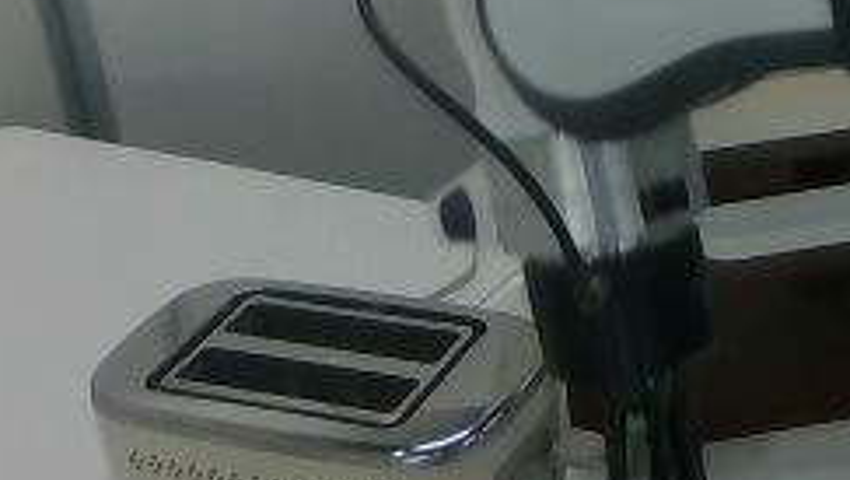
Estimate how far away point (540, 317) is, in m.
0.865
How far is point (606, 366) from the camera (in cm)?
85.1
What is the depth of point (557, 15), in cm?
69.5
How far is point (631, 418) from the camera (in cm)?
85.5
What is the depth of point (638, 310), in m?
0.844
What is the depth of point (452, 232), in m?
0.910
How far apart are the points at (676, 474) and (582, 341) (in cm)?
7.0
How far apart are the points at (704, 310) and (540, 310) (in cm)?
6.7
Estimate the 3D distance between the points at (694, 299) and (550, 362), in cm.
6.4
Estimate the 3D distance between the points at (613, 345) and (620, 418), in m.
0.031
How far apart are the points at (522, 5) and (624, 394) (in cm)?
20.1
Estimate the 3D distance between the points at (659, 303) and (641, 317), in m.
0.009
